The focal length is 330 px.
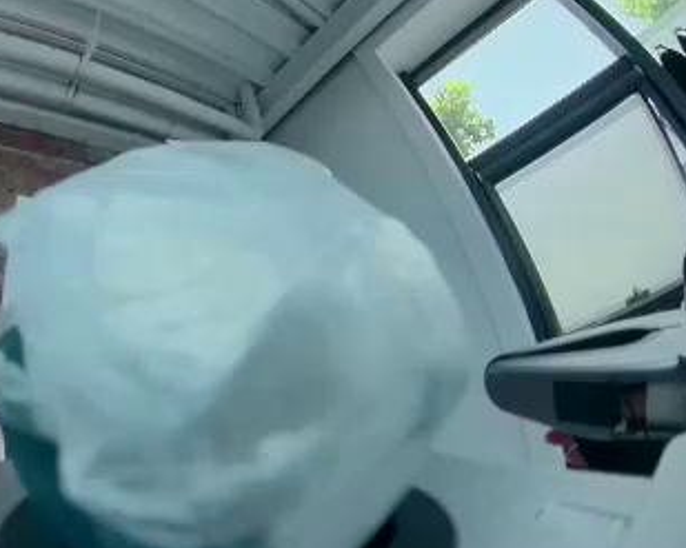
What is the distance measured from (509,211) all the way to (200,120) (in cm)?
140.1

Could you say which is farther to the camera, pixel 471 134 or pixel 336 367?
pixel 471 134

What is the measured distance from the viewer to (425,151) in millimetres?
1336

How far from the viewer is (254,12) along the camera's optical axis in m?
1.32

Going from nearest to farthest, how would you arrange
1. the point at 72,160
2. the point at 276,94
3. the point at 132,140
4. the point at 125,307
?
the point at 125,307 < the point at 72,160 < the point at 132,140 < the point at 276,94

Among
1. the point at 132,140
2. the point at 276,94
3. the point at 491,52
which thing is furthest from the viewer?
the point at 276,94

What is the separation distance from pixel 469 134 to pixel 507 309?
0.81 meters

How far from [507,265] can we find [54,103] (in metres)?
1.98

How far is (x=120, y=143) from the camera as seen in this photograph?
128.3 centimetres

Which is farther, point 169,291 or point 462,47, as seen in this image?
point 462,47

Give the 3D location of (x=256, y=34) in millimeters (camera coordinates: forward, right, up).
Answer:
(1429, -347, 1215)

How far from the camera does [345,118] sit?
157.1cm

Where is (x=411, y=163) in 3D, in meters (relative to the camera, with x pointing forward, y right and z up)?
(1.367, 0.288, 0.432)

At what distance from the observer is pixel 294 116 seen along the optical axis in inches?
69.59

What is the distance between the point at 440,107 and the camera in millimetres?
1590

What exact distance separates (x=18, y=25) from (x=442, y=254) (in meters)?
2.02

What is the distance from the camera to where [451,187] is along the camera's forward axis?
1.28m

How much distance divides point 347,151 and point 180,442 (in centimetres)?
162.5

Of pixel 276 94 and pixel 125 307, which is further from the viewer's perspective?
pixel 276 94

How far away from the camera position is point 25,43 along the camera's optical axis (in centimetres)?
65.5

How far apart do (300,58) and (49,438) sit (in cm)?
191.5

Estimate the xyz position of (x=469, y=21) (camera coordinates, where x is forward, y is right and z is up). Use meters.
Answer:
(1.425, 0.692, 1.144)

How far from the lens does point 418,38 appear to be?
145.1 centimetres
